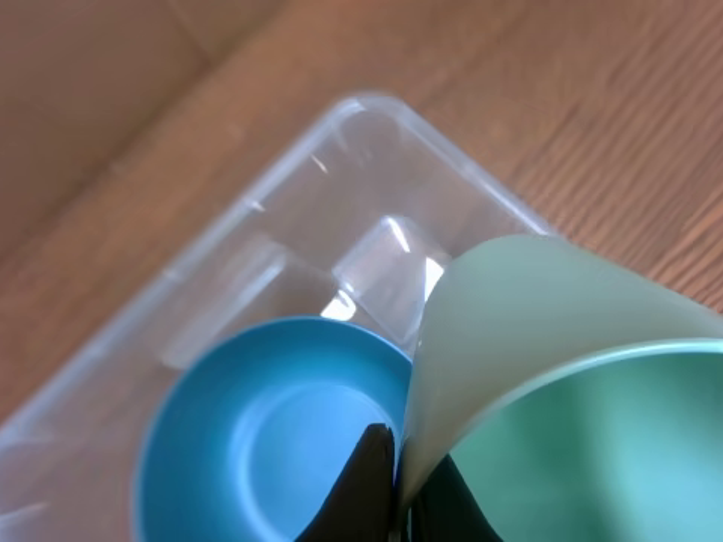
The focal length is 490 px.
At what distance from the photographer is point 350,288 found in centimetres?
36.4

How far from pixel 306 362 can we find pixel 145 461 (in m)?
0.10

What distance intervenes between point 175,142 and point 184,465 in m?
0.27

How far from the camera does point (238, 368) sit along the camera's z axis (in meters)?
0.29

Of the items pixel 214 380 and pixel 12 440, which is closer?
pixel 12 440

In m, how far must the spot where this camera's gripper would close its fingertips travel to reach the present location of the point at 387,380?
0.20

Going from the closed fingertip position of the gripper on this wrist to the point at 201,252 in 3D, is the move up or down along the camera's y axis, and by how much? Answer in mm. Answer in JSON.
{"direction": "up", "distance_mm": 43}

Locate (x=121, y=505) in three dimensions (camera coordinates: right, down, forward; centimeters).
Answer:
(-16.6, 16.3, 35.4)

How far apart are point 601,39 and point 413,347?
0.929ft

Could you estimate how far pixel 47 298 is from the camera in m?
0.41

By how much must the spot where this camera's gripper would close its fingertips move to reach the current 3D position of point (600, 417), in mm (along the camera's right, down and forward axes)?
(55, 5, 29)

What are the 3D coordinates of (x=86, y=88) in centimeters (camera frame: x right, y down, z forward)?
(-19.9, -13.3, 37.4)

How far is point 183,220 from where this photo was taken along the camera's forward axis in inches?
15.98

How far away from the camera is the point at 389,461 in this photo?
7.8 centimetres

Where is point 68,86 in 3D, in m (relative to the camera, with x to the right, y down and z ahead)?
(-0.206, -0.131, 0.364)

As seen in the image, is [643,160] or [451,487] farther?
[643,160]

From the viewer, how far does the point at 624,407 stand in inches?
4.72

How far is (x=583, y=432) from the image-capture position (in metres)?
0.12

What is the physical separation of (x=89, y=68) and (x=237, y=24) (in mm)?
124

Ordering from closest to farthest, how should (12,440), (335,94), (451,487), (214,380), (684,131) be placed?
(451,487)
(12,440)
(214,380)
(684,131)
(335,94)

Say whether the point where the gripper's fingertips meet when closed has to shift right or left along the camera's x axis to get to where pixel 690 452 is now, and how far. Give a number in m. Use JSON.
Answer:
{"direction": "right", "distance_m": 0.067}

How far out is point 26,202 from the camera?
1.334 ft

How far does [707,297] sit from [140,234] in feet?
1.40

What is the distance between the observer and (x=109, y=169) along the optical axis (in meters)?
0.43

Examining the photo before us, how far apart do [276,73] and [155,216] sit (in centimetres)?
15.5

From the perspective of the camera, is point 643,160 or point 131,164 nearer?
point 643,160

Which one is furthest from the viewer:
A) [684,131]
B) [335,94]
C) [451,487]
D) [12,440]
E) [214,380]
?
[335,94]
